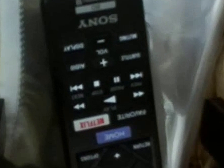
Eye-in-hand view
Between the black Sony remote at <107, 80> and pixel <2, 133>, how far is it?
Approximately 0.050 m.
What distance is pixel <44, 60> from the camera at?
Approximately 0.162 m.
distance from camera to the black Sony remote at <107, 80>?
Approximately 0.160 m.
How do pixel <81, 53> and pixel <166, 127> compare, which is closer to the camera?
Pixel <81, 53>.
